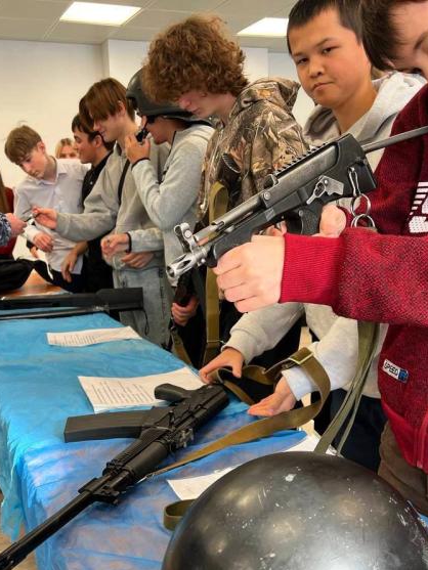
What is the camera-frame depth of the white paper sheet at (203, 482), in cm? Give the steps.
Edges: (172, 491), (317, 443)
Real size across the line of sight: about 26.2 cm
Size in pixels = sqrt((317 - 172)^2 + (491 - 443)^2) = 153 px
Focal length: about 580 px
Depth = focal length * real size / size in pixels = 580 * 26.2 / 153 = 99.3 cm
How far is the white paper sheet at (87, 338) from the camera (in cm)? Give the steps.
Edges: (47, 341), (137, 334)
Real size across the line of sight: about 32.4 cm
Size in pixels = sqrt((137 - 47)^2 + (341 - 334)^2) = 90 px
Depth = focal length * real size / size in pixels = 580 * 32.4 / 90 = 208.8 cm
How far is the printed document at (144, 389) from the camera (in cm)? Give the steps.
Edges: (84, 394), (202, 383)
Real size across the line of sight: about 29.8 cm
Size in pixels = sqrt((202 - 84)^2 + (394 - 383)^2) = 119 px
Depth = focal length * real size / size in pixels = 580 * 29.8 / 119 = 145.2 cm
